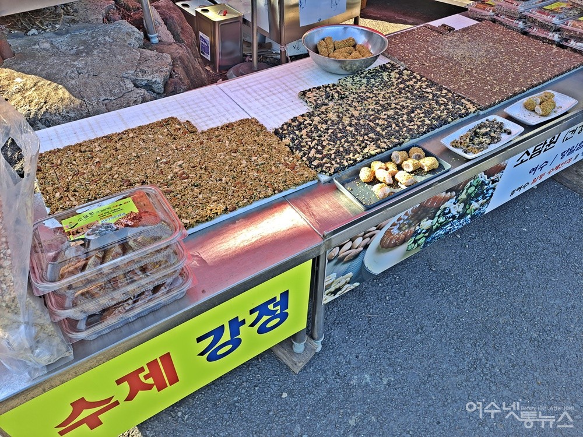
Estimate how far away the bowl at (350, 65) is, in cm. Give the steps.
Edge pixels: (301, 42), (388, 42)
Actual size ≈ 33.8 cm
Size in pixels = 388 - 301 = 87 px
Focal length ≈ 400 px
Depth = focal length · actual size / size in pixels = 400 · 33.8 / 87 = 155.4 cm
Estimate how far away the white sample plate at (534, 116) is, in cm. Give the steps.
Edge pixels: (503, 111), (577, 101)
Actual size ≈ 25.9 cm
Size in pixels = √((577 - 503)² + (111 - 101)²) = 75 px
Depth = focal length · actual size / size in pixels = 400 · 25.9 / 75 = 138.1 cm
